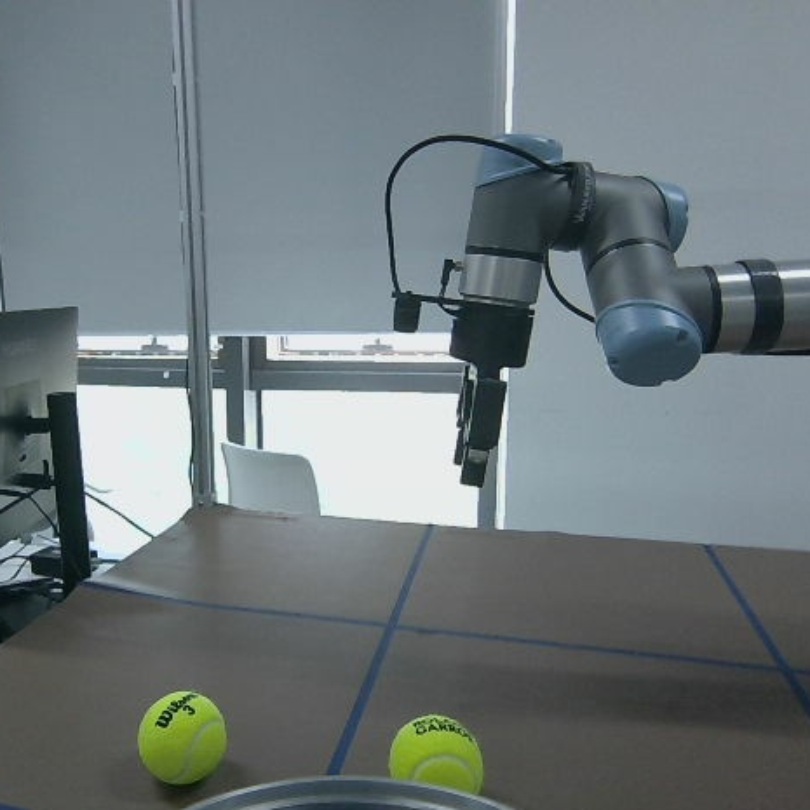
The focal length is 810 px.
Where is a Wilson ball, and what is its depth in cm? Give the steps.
Pixel: (182, 732)
Edge pixels: (182, 692), (182, 784)
Size in the image = 784 - 692 = 92 px
Real size ~ 6.7 cm
Depth = focal length * real size / size in the image = 810 * 6.7 / 92 = 59.0 cm
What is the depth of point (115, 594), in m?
1.06
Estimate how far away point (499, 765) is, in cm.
67.8
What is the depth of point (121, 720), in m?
0.74
